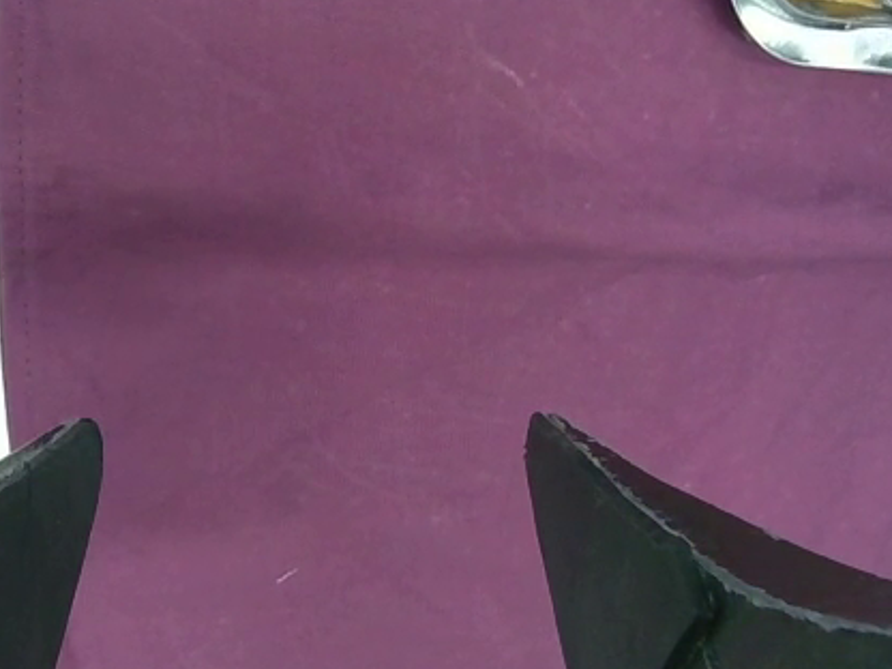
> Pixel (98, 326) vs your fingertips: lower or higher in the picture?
higher
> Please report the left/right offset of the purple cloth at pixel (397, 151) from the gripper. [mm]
18 millimetres right
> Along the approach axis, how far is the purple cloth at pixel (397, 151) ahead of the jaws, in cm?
approx. 9.2 centimetres
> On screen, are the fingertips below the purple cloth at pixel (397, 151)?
yes
